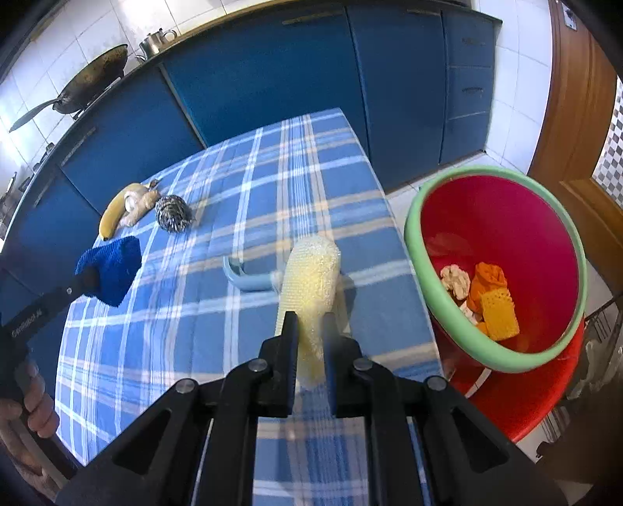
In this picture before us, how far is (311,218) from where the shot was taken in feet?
0.735

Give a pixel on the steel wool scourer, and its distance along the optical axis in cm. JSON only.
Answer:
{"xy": [173, 214], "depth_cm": 25.1}

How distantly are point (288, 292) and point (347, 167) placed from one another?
181 millimetres

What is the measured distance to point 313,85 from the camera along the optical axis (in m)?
0.502

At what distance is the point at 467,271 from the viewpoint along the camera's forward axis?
375mm

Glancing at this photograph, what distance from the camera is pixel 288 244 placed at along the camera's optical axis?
214mm

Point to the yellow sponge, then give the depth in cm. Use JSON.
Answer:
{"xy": [312, 280], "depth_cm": 13.1}

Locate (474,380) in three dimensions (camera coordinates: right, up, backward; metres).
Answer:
(0.292, -0.218, -0.308)

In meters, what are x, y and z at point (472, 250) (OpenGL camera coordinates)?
(0.280, 0.012, -0.343)

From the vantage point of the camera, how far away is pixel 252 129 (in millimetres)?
539

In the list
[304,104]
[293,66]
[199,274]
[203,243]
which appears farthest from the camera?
[304,104]

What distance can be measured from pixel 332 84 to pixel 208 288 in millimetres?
599

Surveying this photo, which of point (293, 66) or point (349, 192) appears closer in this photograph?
point (349, 192)

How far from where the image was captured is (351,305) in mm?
169

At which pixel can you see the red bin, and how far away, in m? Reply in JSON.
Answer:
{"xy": [494, 269], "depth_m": 0.325}

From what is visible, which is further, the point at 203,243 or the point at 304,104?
the point at 304,104

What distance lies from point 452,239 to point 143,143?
2.281 feet

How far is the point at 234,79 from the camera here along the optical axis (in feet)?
1.379

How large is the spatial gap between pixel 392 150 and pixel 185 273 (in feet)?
2.625

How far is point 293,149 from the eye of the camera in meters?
0.309
